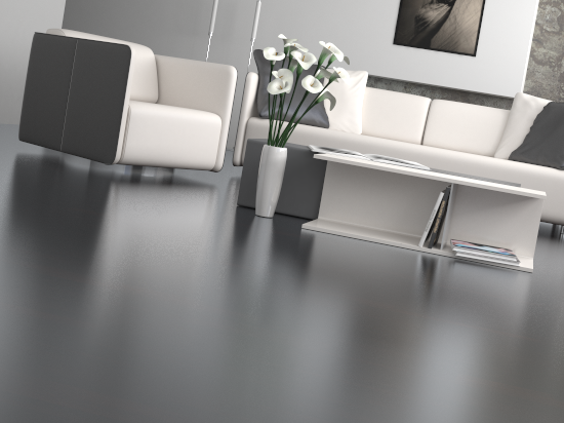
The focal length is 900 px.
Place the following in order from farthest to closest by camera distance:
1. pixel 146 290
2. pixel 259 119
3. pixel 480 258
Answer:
pixel 259 119 → pixel 480 258 → pixel 146 290

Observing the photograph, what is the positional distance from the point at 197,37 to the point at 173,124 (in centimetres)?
381

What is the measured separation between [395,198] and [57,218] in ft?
4.97

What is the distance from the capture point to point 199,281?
2463 mm

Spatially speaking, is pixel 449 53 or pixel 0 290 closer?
pixel 0 290

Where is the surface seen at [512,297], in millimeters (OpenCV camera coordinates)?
(762, 284, 2954)

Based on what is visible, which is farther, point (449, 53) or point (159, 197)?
point (449, 53)

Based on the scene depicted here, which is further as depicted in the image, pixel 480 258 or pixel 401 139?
pixel 401 139

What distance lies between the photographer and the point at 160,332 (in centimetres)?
192

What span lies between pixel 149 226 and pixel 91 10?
6.03 meters

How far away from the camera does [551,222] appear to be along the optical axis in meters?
5.31

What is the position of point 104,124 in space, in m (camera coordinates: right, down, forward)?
(-0.90, -0.44, 4.67)

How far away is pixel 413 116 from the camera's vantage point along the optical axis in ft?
19.9

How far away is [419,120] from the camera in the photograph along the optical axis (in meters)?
6.05

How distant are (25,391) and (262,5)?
23.4ft

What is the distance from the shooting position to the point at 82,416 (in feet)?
4.61

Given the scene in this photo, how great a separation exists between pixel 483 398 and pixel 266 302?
2.37 feet

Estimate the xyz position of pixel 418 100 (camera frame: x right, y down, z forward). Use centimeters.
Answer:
(94, -76, 610)

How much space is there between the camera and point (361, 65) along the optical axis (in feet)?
26.3

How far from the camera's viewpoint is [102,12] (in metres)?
8.75

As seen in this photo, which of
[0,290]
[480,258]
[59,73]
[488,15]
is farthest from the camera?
[488,15]

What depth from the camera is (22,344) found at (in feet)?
5.60

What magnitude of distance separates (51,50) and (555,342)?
3.50m
